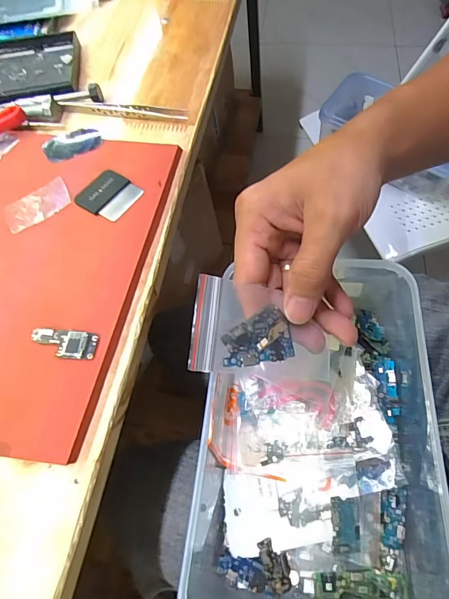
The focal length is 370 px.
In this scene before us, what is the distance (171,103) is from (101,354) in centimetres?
25.1

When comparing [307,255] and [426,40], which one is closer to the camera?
[307,255]

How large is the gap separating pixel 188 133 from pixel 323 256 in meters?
0.210

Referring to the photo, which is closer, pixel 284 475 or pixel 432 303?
pixel 284 475

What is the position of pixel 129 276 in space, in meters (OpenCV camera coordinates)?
(-0.065, -0.018, 0.272)

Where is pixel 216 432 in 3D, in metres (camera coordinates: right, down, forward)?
(-0.004, 0.105, 0.313)

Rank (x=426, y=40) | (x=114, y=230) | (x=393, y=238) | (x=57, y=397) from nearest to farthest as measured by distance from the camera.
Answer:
(x=57, y=397) < (x=114, y=230) < (x=393, y=238) < (x=426, y=40)

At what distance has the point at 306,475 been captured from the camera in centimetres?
28.9

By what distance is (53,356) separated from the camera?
0.810 ft

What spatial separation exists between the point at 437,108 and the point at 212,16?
31.5cm

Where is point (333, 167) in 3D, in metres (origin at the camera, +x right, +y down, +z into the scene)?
(0.061, -0.073, 0.196)

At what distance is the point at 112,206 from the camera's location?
0.294 m

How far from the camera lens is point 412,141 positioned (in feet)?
0.723

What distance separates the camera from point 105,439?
0.232 m

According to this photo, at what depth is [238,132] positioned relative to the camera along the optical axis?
1.070 metres

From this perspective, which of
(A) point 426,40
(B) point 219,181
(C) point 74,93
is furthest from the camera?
(A) point 426,40

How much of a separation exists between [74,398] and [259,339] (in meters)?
0.116

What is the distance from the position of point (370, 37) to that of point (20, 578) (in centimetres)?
183.8

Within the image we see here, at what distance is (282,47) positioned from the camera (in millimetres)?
1284

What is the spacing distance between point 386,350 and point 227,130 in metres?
0.895

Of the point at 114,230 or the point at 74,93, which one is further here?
the point at 74,93

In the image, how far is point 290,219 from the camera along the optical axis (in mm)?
204

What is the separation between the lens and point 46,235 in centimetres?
29.0
